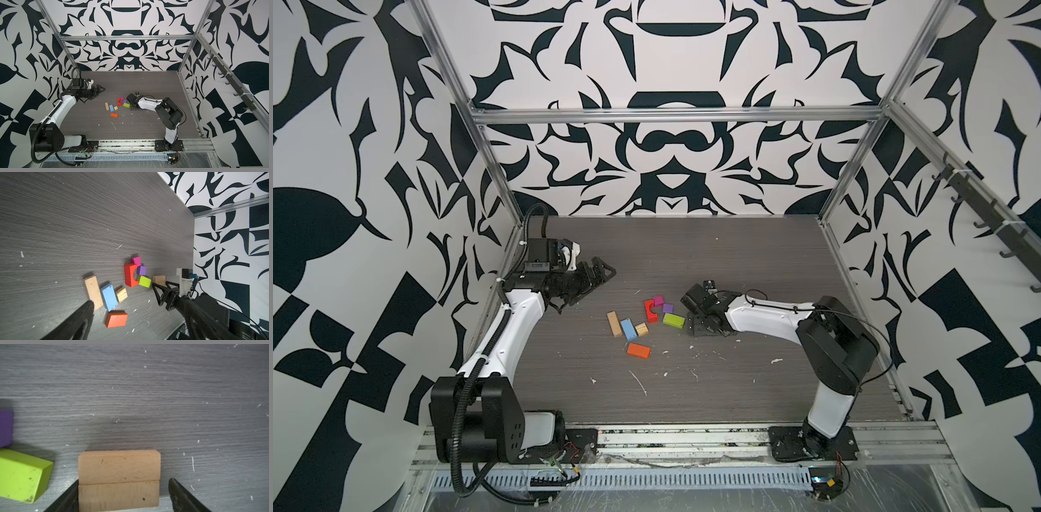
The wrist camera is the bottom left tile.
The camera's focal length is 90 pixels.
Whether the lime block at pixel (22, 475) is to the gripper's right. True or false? False.
